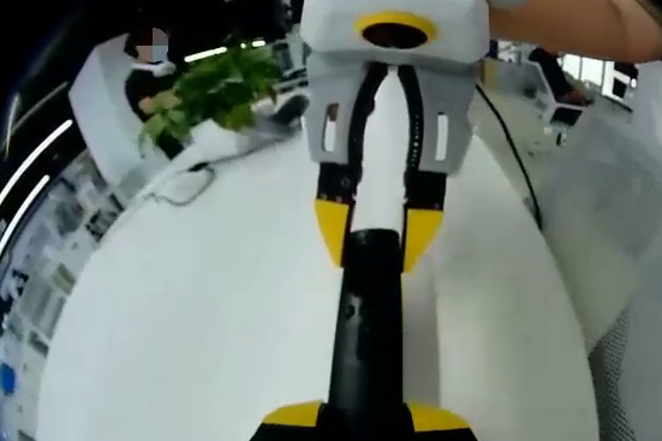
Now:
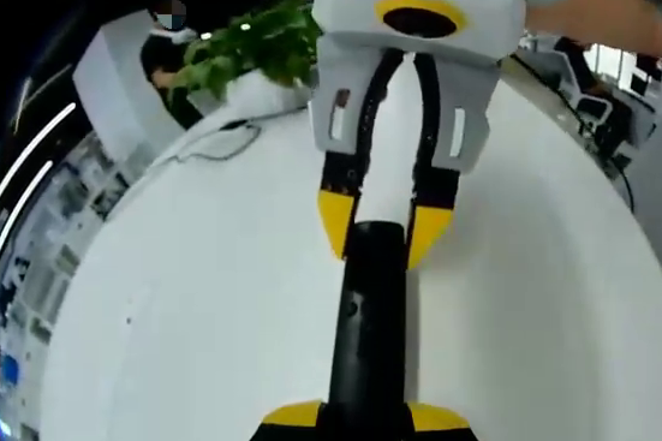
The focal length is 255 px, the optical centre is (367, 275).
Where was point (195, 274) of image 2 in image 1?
[153, 303]
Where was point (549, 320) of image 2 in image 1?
hidden
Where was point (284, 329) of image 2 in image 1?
[193, 344]
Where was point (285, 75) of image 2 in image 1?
[234, 122]
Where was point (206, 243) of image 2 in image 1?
[162, 279]
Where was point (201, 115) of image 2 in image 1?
[182, 147]
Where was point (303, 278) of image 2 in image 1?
[208, 309]
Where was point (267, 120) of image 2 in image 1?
[222, 164]
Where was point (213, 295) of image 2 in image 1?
[161, 319]
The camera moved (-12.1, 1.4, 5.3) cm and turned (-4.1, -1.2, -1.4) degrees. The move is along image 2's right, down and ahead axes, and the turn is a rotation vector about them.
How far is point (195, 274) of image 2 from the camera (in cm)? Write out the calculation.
Match in image 1: (153, 303)
Lens distortion: too large to triangulate
Depth by eye ≈ 21.8 cm
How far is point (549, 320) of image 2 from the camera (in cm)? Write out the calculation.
Match in image 1: hidden, so can't triangulate
Depth by eye ≈ 14.0 cm
